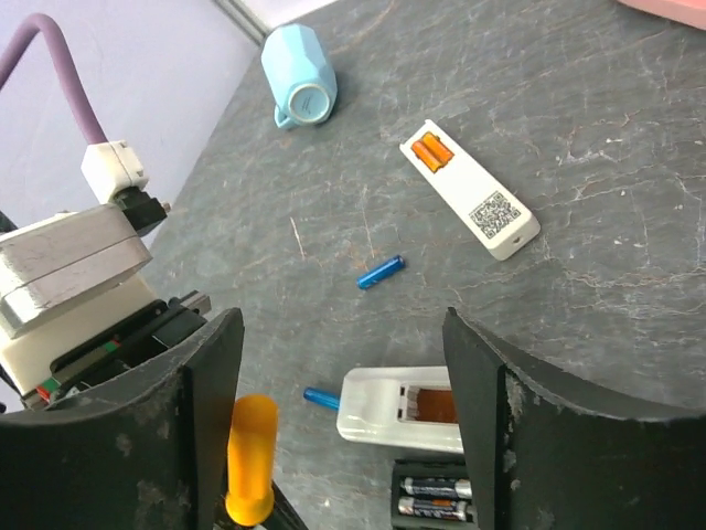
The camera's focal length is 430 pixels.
Q1. Listing them right to left as the camera sees them, which should I name first, the white remote at x=499, y=220 or the blue battery at x=383, y=271?
A1. The white remote

Q2. If the robot turns its camera a little to the left, does the white remote at x=499, y=220 move toward the middle of the view?
A2. No

Q3. If a background remover erased everything farther away than the nearer of the white remote at x=499, y=220 and the blue mug at x=298, y=66, would the white remote at x=499, y=220 be erased?
A3. No

Q4. Seen from the wrist camera, if the arm fetches the blue mug at x=298, y=66 and brings it back to the gripper's starting point, is the trip back a move to the left?
A4. No

Q5. If the photo is rotated 90 degrees clockwise, which ends up farther left: the white remote at x=499, y=220 or the blue mug at x=298, y=66?
A5. The white remote

